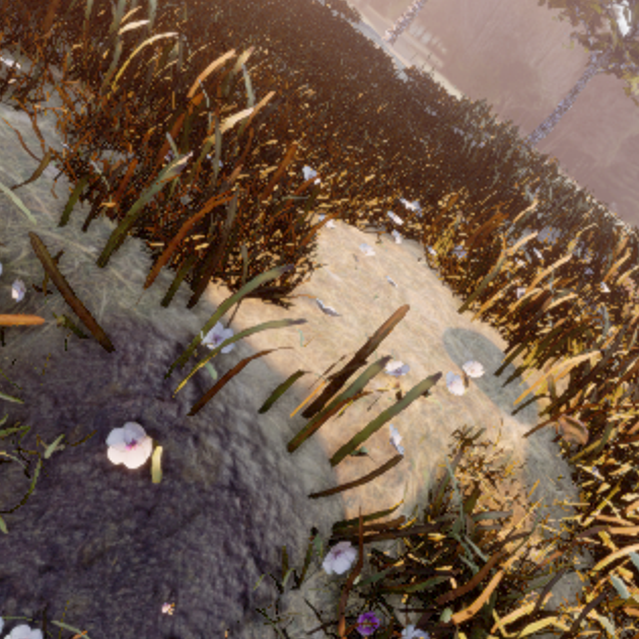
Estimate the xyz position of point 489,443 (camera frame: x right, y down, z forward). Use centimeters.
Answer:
(168, 122, 611)

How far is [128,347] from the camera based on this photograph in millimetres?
4601

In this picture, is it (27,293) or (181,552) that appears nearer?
(181,552)

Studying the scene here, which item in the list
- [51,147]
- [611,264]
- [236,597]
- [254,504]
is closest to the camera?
[236,597]

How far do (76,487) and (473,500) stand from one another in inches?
116

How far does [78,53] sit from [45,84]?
2.44 ft

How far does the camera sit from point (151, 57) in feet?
28.4

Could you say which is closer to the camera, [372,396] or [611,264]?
[372,396]

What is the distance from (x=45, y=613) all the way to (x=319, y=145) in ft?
25.9

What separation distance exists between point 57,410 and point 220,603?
1662 mm

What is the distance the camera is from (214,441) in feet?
14.3

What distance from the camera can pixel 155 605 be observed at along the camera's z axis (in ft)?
12.4

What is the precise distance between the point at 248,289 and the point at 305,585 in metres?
2.01

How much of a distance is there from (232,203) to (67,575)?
8.80 feet

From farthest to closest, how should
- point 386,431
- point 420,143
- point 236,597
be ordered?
point 420,143
point 386,431
point 236,597

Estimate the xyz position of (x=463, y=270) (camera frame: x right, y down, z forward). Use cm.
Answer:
(212, -67, 926)

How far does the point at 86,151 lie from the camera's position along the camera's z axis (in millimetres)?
6163

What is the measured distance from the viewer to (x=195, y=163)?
22.0 ft

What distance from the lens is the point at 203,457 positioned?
423 centimetres

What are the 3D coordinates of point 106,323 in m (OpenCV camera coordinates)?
(-1.44, 0.05, 4.70)

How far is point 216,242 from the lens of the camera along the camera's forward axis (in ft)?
20.3

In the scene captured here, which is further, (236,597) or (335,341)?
(335,341)

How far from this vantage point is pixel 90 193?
5.56m
